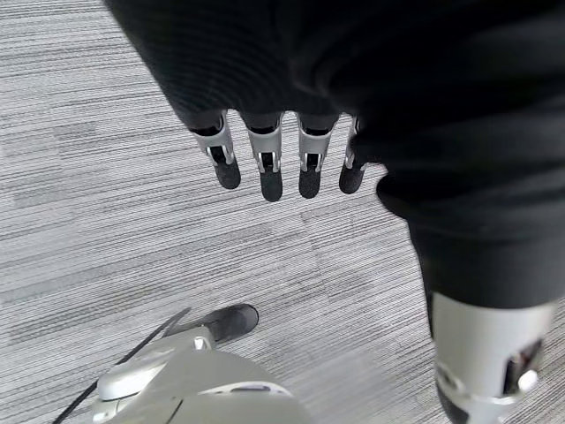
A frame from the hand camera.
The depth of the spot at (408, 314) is 63.5 cm.
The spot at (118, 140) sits 56.6 cm from the camera.
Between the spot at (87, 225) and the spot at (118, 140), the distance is 18.1 cm.
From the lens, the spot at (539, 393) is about 66.2 cm away.
